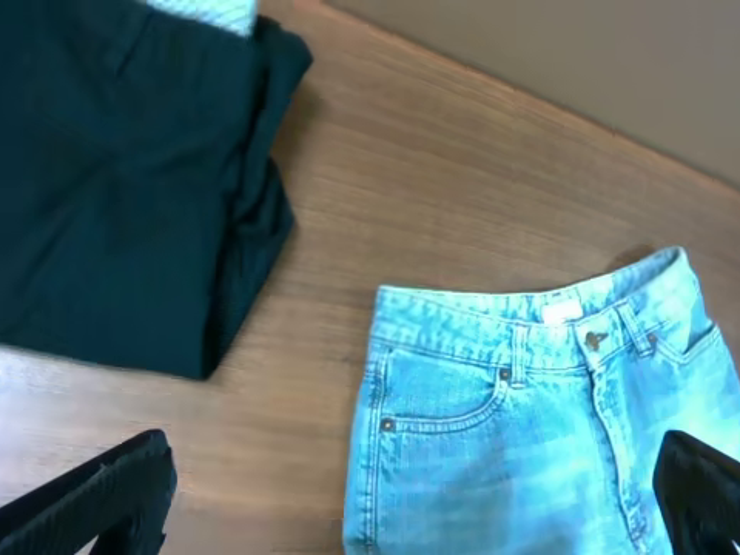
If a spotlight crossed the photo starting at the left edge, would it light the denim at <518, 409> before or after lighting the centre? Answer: after
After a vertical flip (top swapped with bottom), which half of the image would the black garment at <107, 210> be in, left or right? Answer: left
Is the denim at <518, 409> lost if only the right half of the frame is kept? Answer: no
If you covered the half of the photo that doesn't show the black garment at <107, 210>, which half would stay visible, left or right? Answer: left
